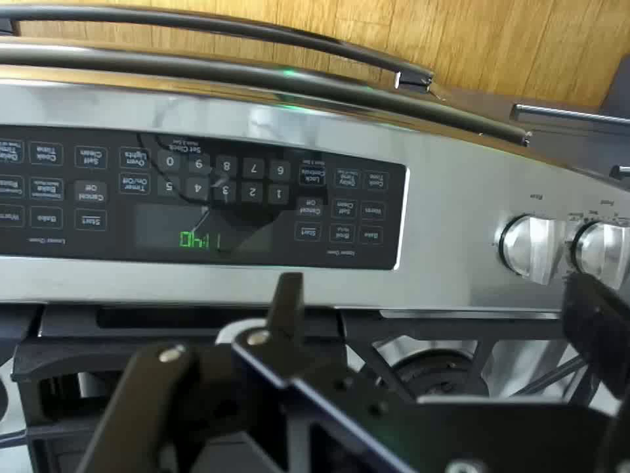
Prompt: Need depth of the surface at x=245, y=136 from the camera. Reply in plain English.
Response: The depth at the surface at x=245, y=136 is 338 mm.

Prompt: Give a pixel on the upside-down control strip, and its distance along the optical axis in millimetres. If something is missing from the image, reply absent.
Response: x=186, y=196, 342 mm

